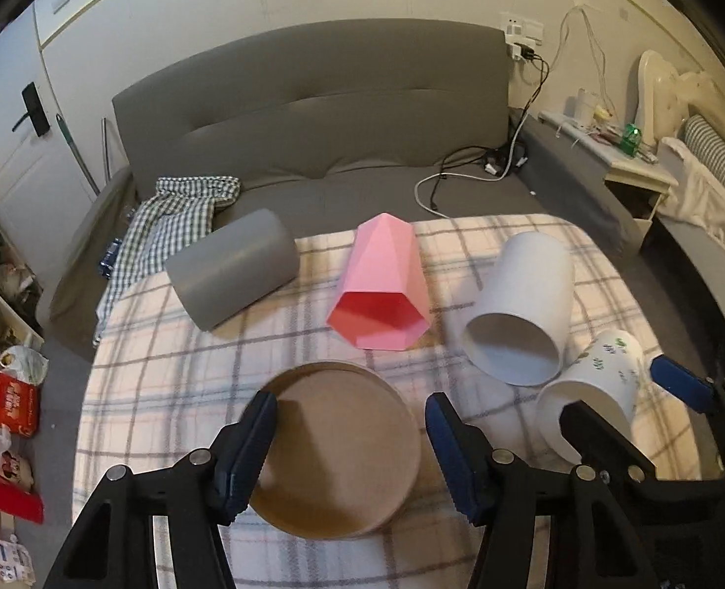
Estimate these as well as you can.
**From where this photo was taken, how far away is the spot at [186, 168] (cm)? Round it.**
around 73 cm

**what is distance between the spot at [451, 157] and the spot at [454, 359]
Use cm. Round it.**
around 76 cm

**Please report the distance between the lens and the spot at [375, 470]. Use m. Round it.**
around 0.09 m

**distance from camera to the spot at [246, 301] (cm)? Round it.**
around 24 cm

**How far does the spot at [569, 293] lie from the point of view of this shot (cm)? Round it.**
around 18 cm

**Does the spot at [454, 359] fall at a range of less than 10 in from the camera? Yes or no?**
yes

